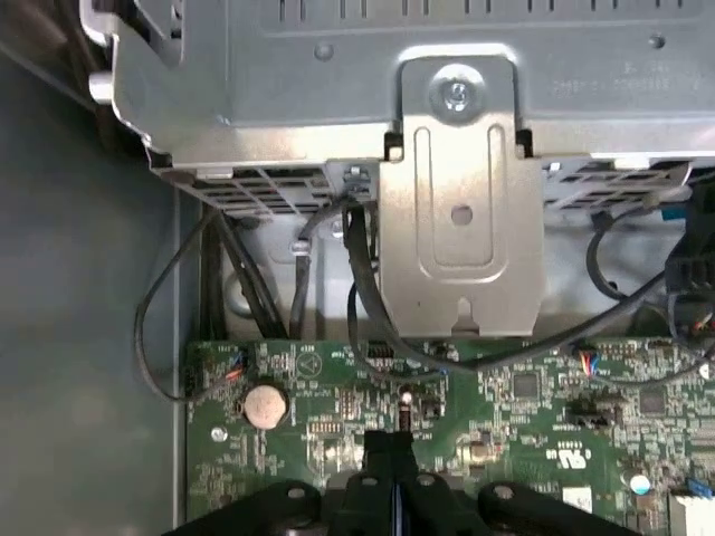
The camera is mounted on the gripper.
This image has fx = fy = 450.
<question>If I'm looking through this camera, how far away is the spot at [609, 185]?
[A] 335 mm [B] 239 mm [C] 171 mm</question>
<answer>C</answer>
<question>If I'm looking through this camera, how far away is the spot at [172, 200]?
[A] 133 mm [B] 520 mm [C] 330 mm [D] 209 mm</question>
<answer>D</answer>
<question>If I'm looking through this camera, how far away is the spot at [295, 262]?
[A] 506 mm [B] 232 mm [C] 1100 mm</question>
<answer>B</answer>
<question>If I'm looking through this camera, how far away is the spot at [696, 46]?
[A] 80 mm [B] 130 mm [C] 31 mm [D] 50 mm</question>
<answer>B</answer>
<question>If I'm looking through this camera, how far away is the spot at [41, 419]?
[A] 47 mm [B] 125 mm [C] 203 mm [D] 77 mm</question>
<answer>B</answer>
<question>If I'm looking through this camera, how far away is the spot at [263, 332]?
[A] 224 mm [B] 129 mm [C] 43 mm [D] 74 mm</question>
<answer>A</answer>
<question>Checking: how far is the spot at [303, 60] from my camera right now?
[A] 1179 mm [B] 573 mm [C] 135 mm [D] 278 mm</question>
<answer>C</answer>
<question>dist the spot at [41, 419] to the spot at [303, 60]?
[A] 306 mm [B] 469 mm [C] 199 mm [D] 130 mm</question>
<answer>D</answer>
